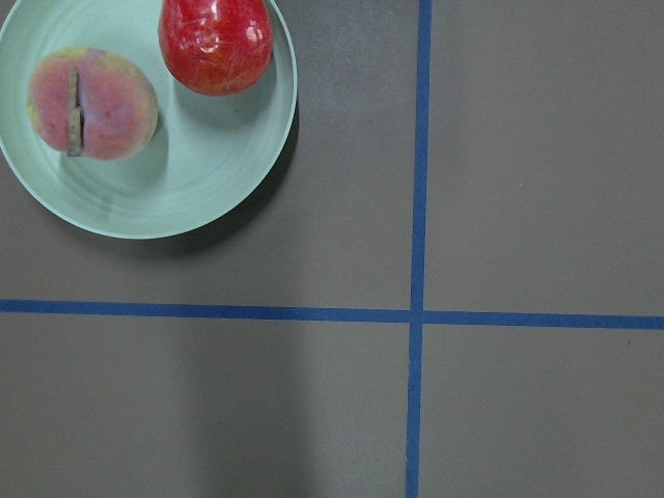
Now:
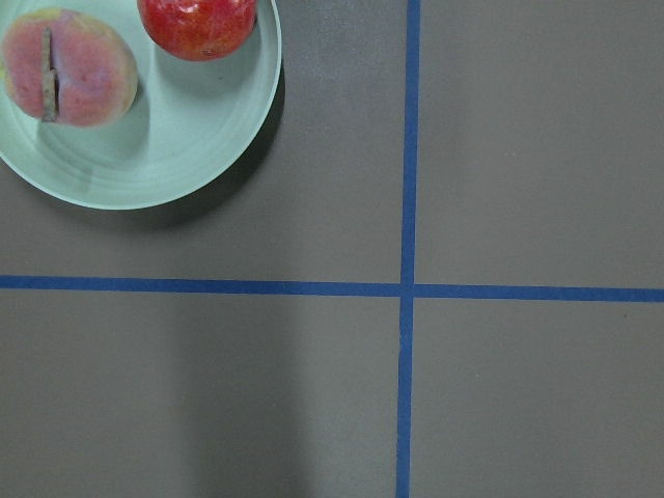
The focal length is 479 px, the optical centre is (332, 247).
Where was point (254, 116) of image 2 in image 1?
[270, 148]
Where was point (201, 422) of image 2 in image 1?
[215, 444]
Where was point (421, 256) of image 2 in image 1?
[430, 284]
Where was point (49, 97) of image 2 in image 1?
[75, 132]
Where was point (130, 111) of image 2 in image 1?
[150, 144]
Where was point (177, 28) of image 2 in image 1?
[199, 67]
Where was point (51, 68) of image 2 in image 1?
[77, 106]
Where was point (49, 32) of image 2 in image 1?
[76, 71]
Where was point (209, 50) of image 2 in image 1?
[227, 87]
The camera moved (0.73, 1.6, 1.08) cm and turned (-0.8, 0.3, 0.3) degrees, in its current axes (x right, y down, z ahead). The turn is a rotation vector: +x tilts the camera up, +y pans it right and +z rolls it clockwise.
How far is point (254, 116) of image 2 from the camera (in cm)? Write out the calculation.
In image 1: (270, 148)
Lens distortion: small
Without the rotation = (270, 148) rotated by (0.8, -0.3, -0.3) degrees = (267, 141)
Shift in y = 141 - 116 = 25 px
Pixels from centre = 141 - 247 = -106 px
Depth = (focal length × move down - pixels from centre × move ahead) / shift = (479 × 1.6 - (-106) × 1.08) / 25 = (766.4 - (-114.48)) / 25 = 880.88 / 25 = 35.2 cm
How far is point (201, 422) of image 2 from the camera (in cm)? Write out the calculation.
In image 1: (215, 444)
Lens distortion: small
Without the rotation = (215, 444) rotated by (0.8, -0.3, -0.3) degrees = (214, 437)
Shift in y = 437 - 422 = 15 px
Pixels from centre = 437 - 247 = 190 px
Depth = (focal length × move down - pixels from centre × move ahead) / shift = (479 × 1.6 - 190 × 1.08) / 15 = (766.4 - 205.2) / 15 = 561.2 / 15 = 37.4 cm
